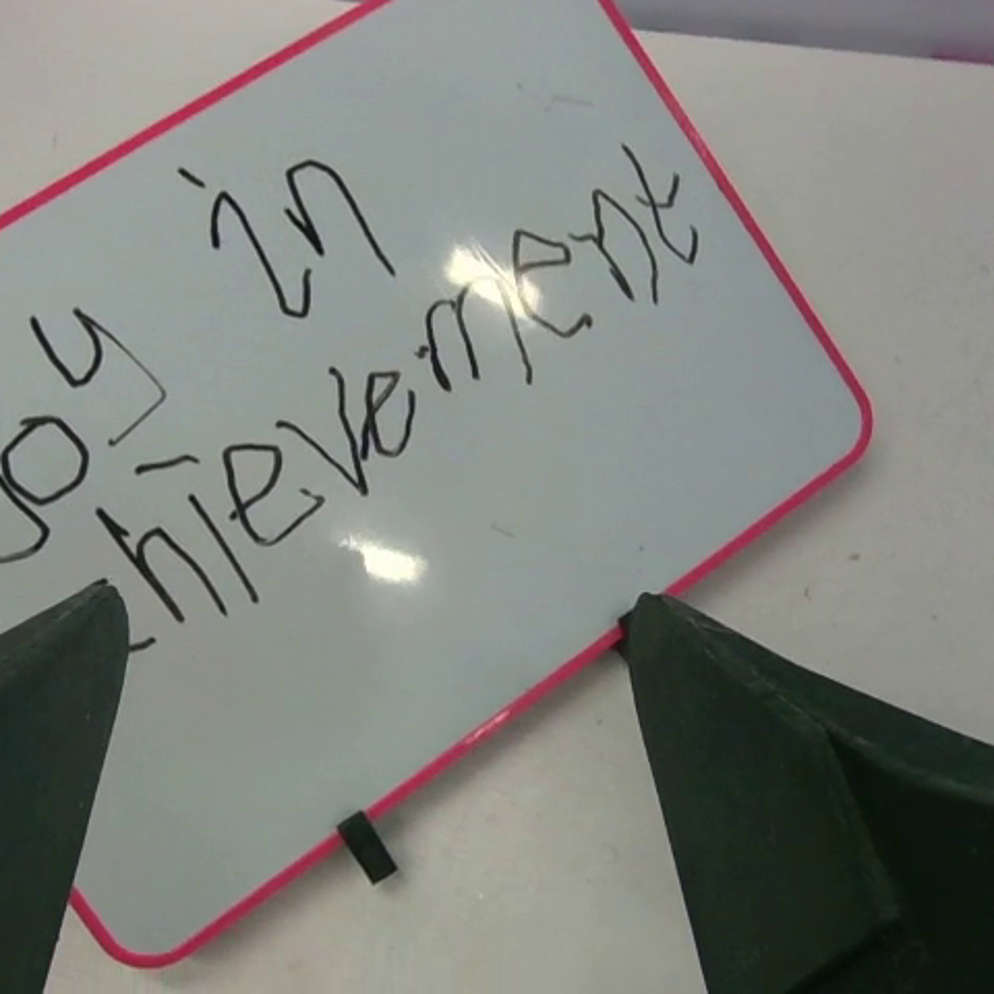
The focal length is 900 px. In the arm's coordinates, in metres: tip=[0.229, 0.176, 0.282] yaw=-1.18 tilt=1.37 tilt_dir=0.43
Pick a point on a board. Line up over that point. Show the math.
Board: at (377, 373)
Where the gripper would land: (502, 839)
Error right in the image: about -0.035 m
Error up in the image: about 0.179 m
Image right, in the arm's axes = (cos(yaw), sin(yaw)) = (cos(-1.18), sin(-1.18)) = (0.381, -0.925)
Image up, in the arm's axes = (-sin(yaw), cos(yaw)) = (0.925, 0.381)
Move = error right * image right + error up * image up = -0.035 * (0.381, -0.925) + 0.179 * (0.925, 0.381) = (0.152, 0.101) m
New position = tip + move = (0.229, 0.176) + (0.152, 0.101) = (0.381, 0.277) m
Length of the move = sqrt(0.152^2 + 0.101^2) = 0.182 m
Already lined up (within 0.02 m)? 0.182 >= 0.02, so no
